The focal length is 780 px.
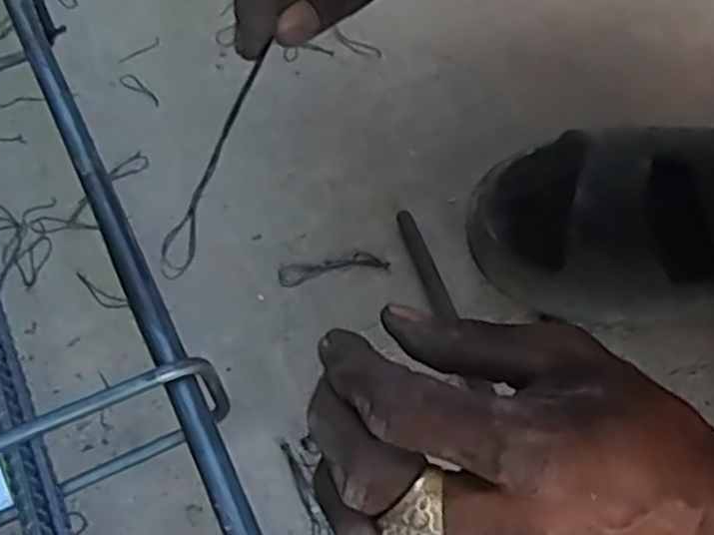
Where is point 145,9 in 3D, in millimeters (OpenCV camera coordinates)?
(-145, -177, 530)

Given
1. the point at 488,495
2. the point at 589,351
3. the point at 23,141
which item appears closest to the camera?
the point at 488,495

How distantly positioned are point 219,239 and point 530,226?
0.171 meters

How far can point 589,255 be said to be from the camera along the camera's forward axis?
0.385 metres

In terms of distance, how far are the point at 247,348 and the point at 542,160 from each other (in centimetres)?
18.9

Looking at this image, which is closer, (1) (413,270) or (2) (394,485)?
(2) (394,485)

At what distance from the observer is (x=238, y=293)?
425 mm

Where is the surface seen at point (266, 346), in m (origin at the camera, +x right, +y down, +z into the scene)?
(-0.048, 0.042, 0.412)

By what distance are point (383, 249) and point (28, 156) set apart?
0.728 ft

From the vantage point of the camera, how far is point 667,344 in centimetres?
41.1

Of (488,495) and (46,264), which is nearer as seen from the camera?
(488,495)

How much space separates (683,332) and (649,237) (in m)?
0.061

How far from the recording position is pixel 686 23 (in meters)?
0.540

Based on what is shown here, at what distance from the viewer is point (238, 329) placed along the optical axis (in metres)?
0.415

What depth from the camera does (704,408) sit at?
0.398 m

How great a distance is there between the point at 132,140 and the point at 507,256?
0.775ft

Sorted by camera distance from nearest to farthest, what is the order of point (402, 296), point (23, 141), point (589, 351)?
point (589, 351) → point (402, 296) → point (23, 141)

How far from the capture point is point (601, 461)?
20.0 cm

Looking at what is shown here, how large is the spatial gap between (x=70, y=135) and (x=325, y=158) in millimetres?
200

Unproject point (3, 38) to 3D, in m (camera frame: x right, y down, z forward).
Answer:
(-0.233, -0.151, 0.505)

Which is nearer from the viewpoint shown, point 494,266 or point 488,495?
point 488,495

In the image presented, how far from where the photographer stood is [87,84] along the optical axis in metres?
0.491

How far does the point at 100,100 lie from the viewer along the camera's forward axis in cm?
48.5
